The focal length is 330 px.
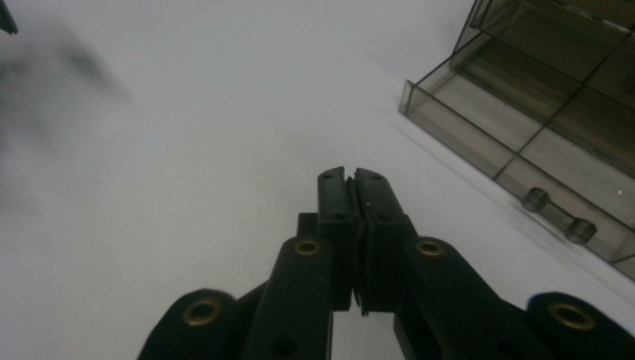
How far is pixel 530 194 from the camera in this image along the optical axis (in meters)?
0.18

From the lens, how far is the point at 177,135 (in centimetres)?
22.7

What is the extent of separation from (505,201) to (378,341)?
0.11 m

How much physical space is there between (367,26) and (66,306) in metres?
0.29

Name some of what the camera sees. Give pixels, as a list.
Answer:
- smoky clear drawer box (539, 113)

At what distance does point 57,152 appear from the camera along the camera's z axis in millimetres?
221

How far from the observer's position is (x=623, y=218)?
0.628 feet

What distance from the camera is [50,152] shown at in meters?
0.22

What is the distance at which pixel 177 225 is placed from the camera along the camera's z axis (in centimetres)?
19.3

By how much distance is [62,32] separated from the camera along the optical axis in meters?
0.29

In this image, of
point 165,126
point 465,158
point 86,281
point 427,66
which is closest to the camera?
point 86,281

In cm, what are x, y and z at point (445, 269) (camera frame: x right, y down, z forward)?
(2.5, 1.7, 6.3)

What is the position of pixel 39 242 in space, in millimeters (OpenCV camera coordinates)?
(-162, 37, 188)

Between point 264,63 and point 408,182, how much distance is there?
0.15 metres

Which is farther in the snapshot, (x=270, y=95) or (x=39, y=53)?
(x=39, y=53)

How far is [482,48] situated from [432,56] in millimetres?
40

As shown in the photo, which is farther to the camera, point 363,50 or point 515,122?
point 363,50

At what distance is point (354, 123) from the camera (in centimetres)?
23.0
